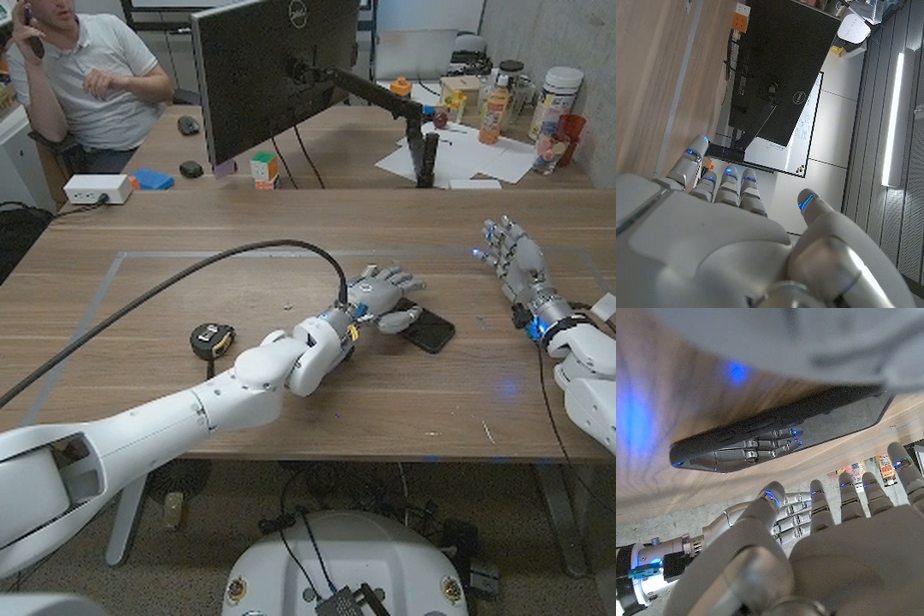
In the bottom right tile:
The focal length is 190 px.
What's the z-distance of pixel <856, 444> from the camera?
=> 288 mm.
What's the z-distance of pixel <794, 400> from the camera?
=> 119 mm.
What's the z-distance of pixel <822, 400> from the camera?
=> 114 mm.
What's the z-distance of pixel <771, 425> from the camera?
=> 127 mm.
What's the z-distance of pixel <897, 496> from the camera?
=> 1375 mm.
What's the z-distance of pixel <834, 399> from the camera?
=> 112 mm.
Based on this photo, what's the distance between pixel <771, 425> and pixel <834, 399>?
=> 43 mm.
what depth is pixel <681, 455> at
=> 152 mm.
